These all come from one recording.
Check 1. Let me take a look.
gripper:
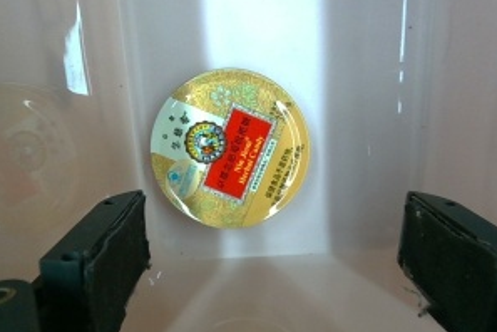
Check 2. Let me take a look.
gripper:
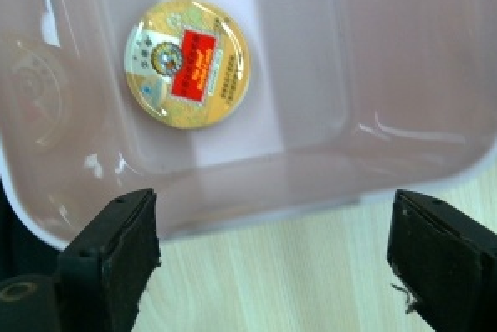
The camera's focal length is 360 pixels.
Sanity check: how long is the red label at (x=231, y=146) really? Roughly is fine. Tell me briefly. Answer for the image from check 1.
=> Somewhere around 0.03 m.
